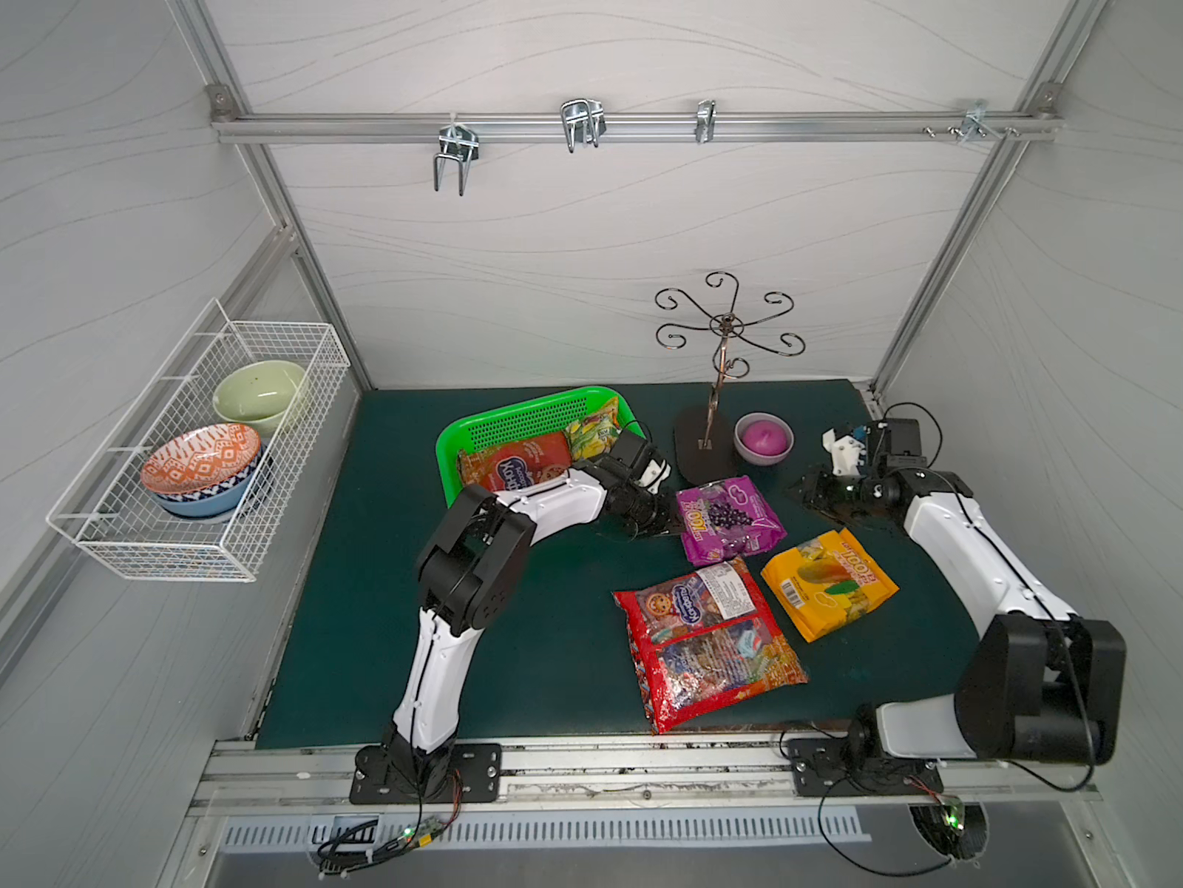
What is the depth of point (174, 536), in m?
0.640
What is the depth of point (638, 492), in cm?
85.3
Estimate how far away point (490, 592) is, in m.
0.541
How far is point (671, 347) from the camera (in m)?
0.845
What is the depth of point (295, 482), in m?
0.686
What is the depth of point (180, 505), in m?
0.576
